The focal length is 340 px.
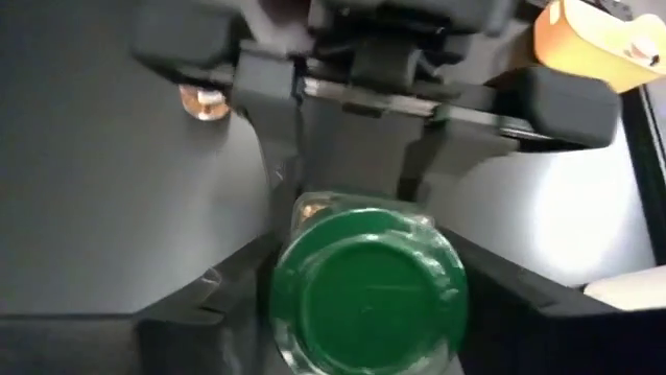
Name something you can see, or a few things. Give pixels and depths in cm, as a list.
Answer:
- green lid (363, 287): 7.4 cm

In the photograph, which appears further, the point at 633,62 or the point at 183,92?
the point at 633,62

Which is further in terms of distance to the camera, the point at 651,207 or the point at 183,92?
the point at 651,207

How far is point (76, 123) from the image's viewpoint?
0.26 metres

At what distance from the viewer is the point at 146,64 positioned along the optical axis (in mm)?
128

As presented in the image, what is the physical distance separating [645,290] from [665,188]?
0.20 metres

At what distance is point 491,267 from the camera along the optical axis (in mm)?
76

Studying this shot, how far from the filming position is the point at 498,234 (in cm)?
32.7

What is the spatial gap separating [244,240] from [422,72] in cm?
18.2

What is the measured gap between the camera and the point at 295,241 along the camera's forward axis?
7.6 centimetres

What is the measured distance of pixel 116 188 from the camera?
0.25 metres

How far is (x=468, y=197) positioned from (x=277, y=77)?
0.26 metres

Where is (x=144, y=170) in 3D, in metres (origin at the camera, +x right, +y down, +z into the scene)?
(-0.145, -0.013, 0.259)

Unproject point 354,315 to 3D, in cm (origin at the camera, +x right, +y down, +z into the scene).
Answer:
(0.5, 2.8, 7.5)

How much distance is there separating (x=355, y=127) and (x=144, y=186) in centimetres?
18.7

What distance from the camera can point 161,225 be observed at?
249 millimetres

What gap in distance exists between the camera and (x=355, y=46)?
131 millimetres

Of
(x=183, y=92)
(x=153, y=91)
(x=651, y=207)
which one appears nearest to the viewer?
(x=183, y=92)
